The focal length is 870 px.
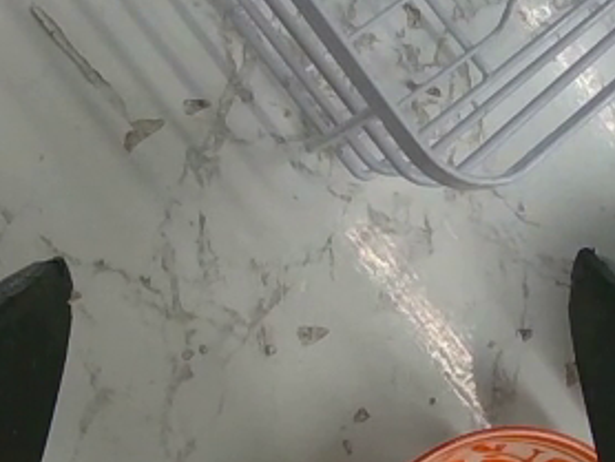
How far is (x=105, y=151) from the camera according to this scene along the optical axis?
29.6 cm

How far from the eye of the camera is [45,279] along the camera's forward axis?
138 millimetres

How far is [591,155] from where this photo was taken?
0.34m

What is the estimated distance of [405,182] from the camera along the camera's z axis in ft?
1.06

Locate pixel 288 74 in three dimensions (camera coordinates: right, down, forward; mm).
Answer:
(-7, -58, 316)

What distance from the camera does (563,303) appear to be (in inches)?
13.13

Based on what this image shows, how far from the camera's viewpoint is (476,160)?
1.066 feet

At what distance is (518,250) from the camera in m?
0.33

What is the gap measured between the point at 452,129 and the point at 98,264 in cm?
13.8

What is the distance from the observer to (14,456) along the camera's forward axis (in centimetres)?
12.6

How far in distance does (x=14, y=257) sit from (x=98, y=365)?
0.04 meters

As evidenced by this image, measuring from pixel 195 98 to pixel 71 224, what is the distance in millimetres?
61

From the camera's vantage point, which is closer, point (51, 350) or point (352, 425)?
point (51, 350)

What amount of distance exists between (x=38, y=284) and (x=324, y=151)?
0.19 m

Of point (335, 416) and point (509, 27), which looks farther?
point (509, 27)

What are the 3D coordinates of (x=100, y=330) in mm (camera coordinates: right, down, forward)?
(-68, 32, 291)

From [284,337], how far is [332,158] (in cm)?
6.7

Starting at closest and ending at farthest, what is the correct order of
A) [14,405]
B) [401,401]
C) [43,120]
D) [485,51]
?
[14,405]
[43,120]
[401,401]
[485,51]

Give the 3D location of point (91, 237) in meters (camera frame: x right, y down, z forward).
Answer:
(-0.072, 0.002, 0.293)

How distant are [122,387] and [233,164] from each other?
0.08 m

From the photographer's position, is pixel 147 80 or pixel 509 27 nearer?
pixel 147 80

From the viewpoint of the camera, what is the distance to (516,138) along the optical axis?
0.34 metres

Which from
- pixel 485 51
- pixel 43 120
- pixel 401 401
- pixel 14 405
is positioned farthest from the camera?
pixel 485 51
